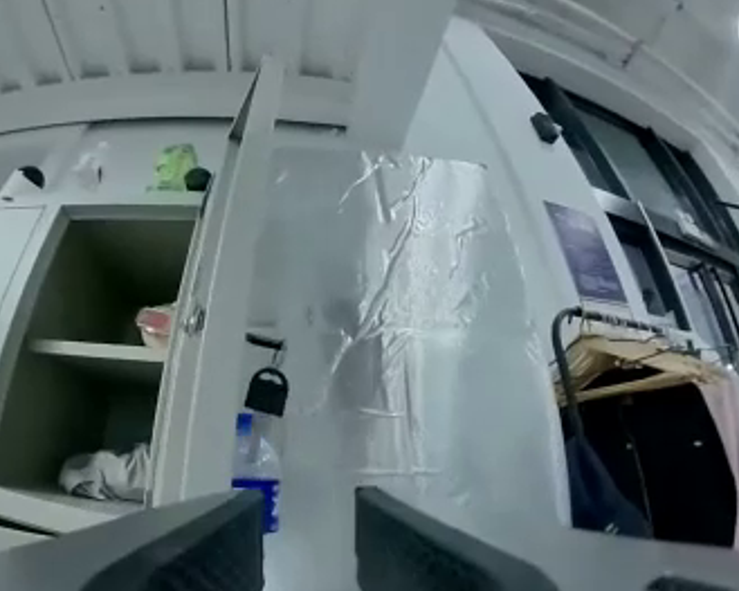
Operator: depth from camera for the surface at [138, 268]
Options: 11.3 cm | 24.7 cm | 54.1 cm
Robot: 54.1 cm
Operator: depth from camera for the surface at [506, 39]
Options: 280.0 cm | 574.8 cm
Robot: 280.0 cm
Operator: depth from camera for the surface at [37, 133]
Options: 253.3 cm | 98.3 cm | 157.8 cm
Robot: 98.3 cm
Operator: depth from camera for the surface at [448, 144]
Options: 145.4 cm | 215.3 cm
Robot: 145.4 cm
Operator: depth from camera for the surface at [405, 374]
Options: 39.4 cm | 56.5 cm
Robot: 39.4 cm
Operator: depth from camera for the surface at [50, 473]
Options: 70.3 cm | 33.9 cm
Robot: 33.9 cm
